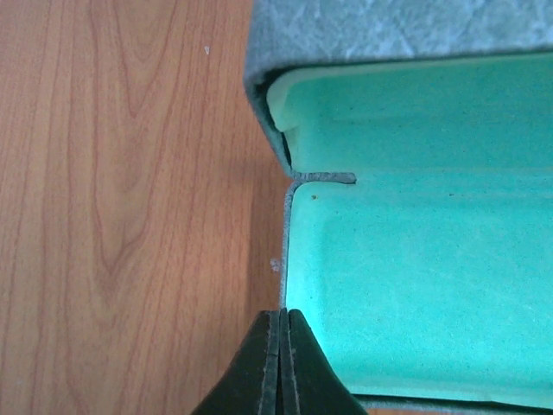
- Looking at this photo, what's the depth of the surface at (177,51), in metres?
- Approximately 0.154 metres.
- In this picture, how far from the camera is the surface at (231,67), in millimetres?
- It's 147 millimetres away.
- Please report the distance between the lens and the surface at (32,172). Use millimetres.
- Close to 145 millimetres.
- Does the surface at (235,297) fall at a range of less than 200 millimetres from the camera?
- yes
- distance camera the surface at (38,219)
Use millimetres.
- It's 137 millimetres away.
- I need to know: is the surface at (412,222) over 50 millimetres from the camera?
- yes
